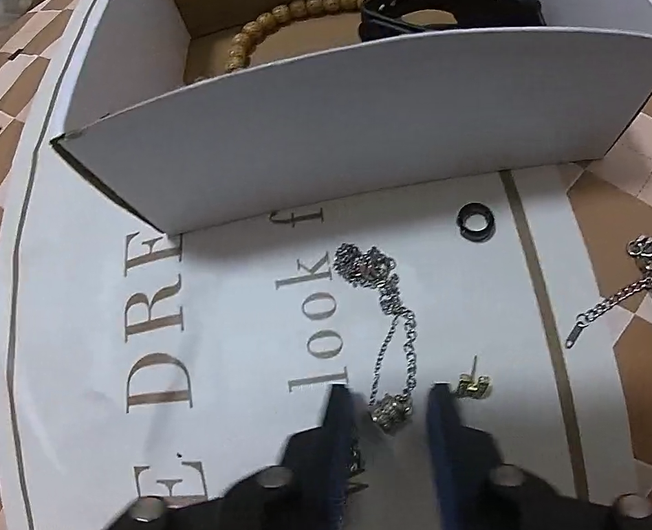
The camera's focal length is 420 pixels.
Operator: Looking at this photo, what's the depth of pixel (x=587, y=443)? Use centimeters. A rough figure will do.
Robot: Approximately 11 cm.
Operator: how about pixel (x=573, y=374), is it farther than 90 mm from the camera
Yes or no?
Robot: yes
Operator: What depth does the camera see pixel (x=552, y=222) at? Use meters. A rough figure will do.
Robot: Estimated at 0.14 m.
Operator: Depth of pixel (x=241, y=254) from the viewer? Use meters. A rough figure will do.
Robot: The depth is 0.15 m.
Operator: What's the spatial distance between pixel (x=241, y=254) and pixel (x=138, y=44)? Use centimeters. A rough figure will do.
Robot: ~9 cm
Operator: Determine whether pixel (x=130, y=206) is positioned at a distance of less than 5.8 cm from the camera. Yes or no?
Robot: no
